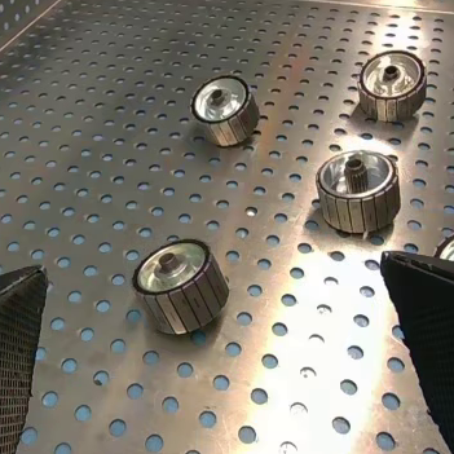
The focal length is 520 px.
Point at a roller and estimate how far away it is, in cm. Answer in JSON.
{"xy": [180, 285], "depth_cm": 20.9}
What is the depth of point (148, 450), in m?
0.194
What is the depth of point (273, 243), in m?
0.260
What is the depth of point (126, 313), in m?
0.237
